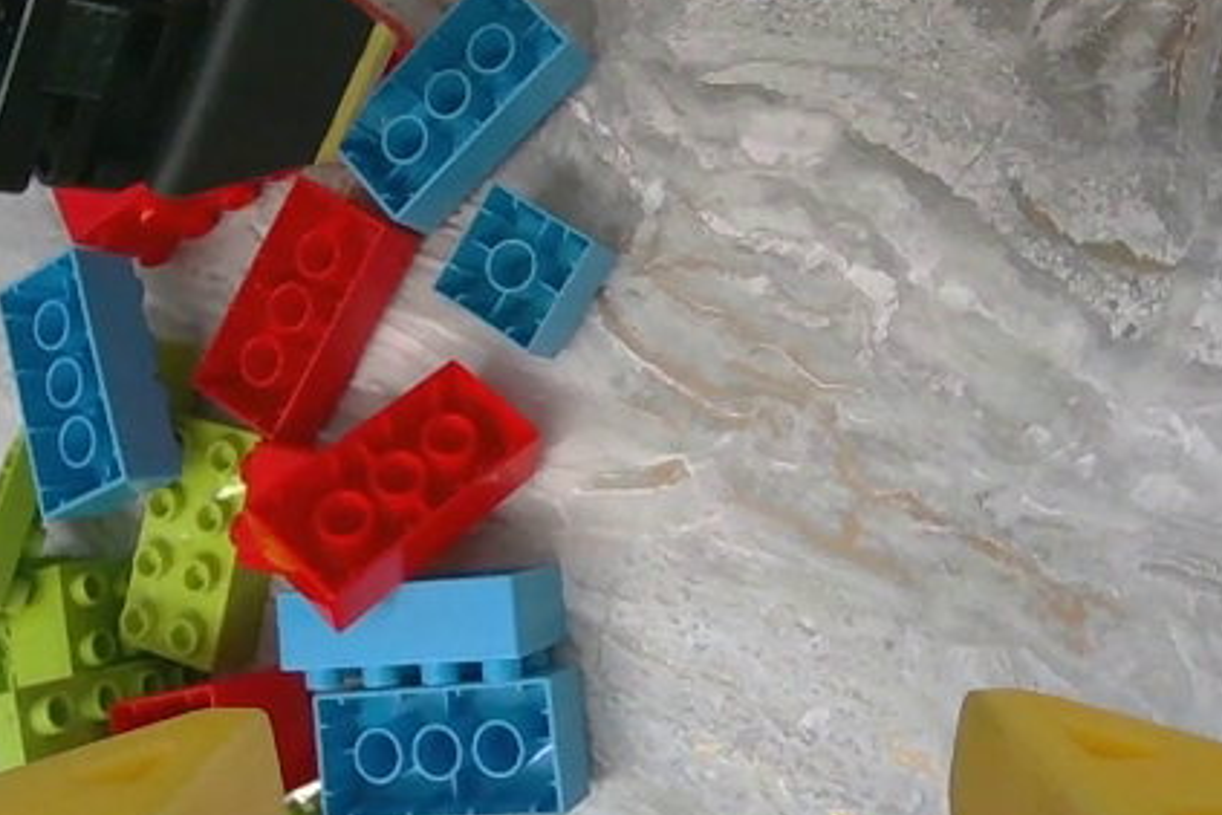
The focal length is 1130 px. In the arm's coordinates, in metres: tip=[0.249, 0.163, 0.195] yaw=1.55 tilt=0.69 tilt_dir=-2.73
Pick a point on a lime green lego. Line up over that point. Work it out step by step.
Lime green lego: at (197, 602)
Going straight down, the gripper lands at: (866, 604)
Gap right in the picture ≈ -0.171 m
Gap up in the picture ≈ 0.001 m
Picture right, in the arm's axes = (cos(yaw), sin(yaw)) = (cos(1.55), sin(1.55)) = (0.021, 1.000)
Picture up, in the arm's axes = (-sin(yaw), cos(yaw)) = (-1.000, 0.021)
Move = gap right · picture right + gap up · picture up = -0.171 · (0.021, 1.000) + 0.001 · (-1.000, 0.021) = (-0.005, -0.171) m
Goal = tip + move = (0.249, 0.163) + (-0.005, -0.171) = (0.244, -0.008) m
Distance to move = √((-0.005)² + (-0.171)²) = 0.171 m
Lined up before moving (within 0.02 m)? 0.171 ≥ 0.02, so no
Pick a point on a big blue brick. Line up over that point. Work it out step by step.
Big blue brick: at (478, 747)
Going straight down, the gripper lands at: (866, 604)
Gap right in the picture ≈ -0.088 m
Gap up in the picture ≈ -0.031 m
Picture right, in the arm's axes = (cos(yaw), sin(yaw)) = (cos(1.55), sin(1.55)) = (0.021, 1.000)
Picture up, in the arm's axes = (-sin(yaw), cos(yaw)) = (-1.000, 0.021)
Move = gap right · picture right + gap up · picture up = -0.088 · (0.021, 1.000) + (-0.031) · (-1.000, 0.021) = (0.029, -0.089) m
Goal = tip + move = (0.249, 0.163) + (0.029, -0.089) = (0.278, 0.074) m
Distance to move = √(0.029² + (-0.089)²) = 0.094 m
Lined up before moving (within 0.02 m)? 0.094 ≥ 0.02, so no
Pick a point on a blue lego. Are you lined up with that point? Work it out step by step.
Blue lego: at (498, 65)
Going straight down, the gripper lands at: (866, 604)
Gap right in the picture ≈ -0.083 m
Gap up in the picture ≈ 0.138 m
Picture right, in the arm's axes = (cos(yaw), sin(yaw)) = (cos(1.55), sin(1.55)) = (0.021, 1.000)
Picture up, in the arm's axes = (-sin(yaw), cos(yaw)) = (-1.000, 0.021)
Move = gap right · picture right + gap up · picture up = -0.083 · (0.021, 1.000) + 0.138 · (-1.000, 0.021) = (-0.140, -0.080) m
Goal = tip + move = (0.249, 0.163) + (-0.140, -0.080) = (0.109, 0.083) m
Distance to move = √((-0.140)² + (-0.080)²) = 0.161 m
Lined up (within 0.02 m)? 0.161 ≥ 0.02, so no
